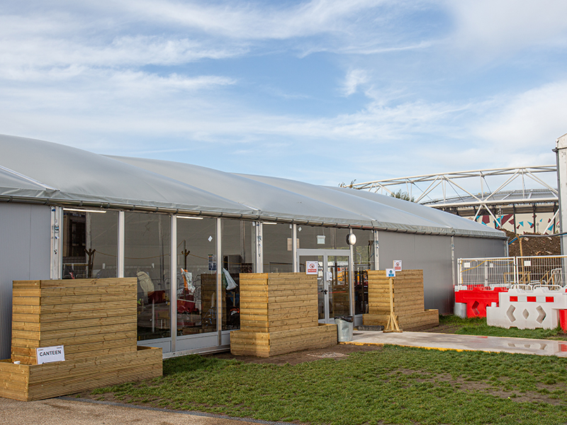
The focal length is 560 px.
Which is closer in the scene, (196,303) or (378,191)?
(196,303)

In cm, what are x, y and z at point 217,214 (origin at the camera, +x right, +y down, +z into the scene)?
(-154, 6, 1300)

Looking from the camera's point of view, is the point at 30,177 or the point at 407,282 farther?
the point at 407,282

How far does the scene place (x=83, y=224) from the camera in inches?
419

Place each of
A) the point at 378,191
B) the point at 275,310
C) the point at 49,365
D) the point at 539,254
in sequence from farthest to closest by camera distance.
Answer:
the point at 378,191 > the point at 539,254 > the point at 275,310 > the point at 49,365

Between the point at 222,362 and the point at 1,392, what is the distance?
13.3 feet

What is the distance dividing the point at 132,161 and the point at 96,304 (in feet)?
28.5

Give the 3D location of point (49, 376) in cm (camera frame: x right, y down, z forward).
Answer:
(-351, 246, 840)

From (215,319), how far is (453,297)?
12327 mm

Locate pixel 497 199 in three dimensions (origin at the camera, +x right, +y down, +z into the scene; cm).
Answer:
(2518, -154, 6632)

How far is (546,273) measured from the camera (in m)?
18.7

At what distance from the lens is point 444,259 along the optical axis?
70.9 feet

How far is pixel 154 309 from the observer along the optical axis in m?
11.7

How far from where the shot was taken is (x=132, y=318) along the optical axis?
383 inches

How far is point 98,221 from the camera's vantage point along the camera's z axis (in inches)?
429

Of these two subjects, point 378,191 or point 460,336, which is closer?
point 460,336

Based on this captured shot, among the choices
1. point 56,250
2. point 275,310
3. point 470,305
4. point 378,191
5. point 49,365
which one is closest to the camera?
point 49,365

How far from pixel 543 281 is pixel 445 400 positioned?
502 inches

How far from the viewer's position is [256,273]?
12591mm

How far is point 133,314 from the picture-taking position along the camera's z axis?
9.75 metres

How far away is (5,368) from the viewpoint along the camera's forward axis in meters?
8.53

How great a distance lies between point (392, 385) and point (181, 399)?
316 cm

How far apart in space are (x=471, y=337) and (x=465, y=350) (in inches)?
100
